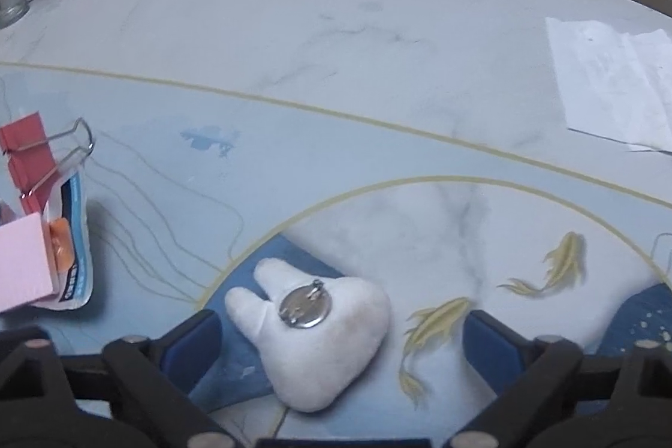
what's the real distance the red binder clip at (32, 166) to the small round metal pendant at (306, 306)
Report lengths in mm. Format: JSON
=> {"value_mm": 162}
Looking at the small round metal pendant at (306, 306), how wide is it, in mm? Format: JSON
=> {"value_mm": 19}
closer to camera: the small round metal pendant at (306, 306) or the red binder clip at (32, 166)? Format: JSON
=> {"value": "small round metal pendant"}
